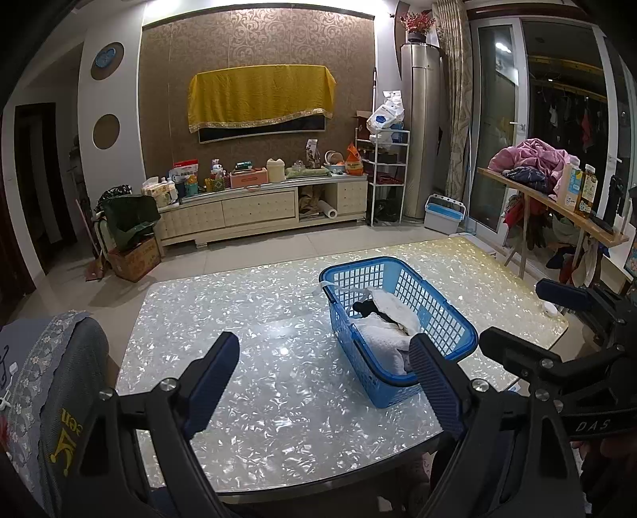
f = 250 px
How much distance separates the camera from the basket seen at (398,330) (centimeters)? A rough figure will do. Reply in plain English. About 38 centimeters.
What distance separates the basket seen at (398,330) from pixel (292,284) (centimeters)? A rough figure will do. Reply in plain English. About 34 centimeters apart.
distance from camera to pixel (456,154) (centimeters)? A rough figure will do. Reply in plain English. 179 centimeters from the camera.
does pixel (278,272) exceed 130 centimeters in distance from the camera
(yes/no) No
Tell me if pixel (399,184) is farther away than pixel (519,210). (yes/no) Yes
